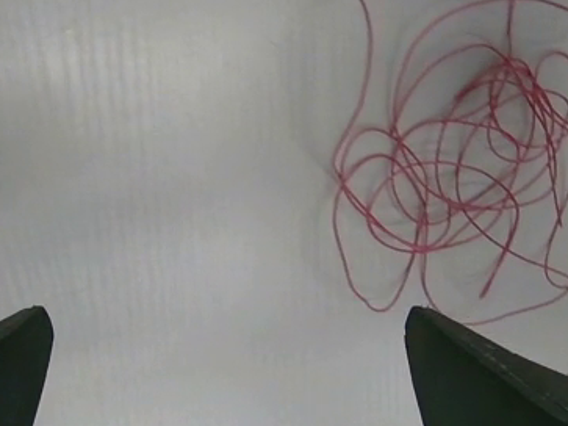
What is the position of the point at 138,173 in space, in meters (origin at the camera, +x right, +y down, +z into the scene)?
(-0.056, -0.015, 0.225)

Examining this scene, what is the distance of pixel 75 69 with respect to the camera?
0.206m

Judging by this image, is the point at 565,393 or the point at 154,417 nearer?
the point at 565,393

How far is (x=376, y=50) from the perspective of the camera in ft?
0.871

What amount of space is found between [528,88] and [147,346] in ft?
0.732

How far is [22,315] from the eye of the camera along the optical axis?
127 mm

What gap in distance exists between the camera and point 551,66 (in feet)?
1.043

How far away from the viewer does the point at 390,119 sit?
27.8 cm

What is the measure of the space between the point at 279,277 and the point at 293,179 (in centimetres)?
4.4

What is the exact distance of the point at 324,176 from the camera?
26.7 cm

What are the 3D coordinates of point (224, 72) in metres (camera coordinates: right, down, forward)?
(-0.024, -0.053, 0.233)

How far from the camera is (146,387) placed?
0.246 meters

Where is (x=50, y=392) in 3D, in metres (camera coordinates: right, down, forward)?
(-0.092, 0.070, 0.225)

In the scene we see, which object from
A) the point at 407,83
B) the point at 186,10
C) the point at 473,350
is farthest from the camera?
the point at 407,83

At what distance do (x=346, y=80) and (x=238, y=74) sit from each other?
0.050 meters

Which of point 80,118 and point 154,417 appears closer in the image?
point 80,118

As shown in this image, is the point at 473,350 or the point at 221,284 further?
the point at 221,284

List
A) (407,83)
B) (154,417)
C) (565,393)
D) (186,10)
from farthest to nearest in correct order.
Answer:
1. (407,83)
2. (154,417)
3. (186,10)
4. (565,393)

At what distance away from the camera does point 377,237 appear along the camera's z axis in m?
0.289

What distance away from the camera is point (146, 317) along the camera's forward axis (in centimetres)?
23.9

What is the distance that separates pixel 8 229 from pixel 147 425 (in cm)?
10.5

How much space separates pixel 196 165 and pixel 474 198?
6.00 inches

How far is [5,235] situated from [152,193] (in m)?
0.056
